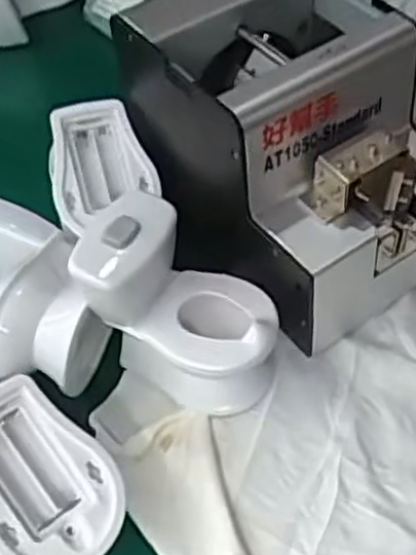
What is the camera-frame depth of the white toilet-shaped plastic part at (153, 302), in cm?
41.2
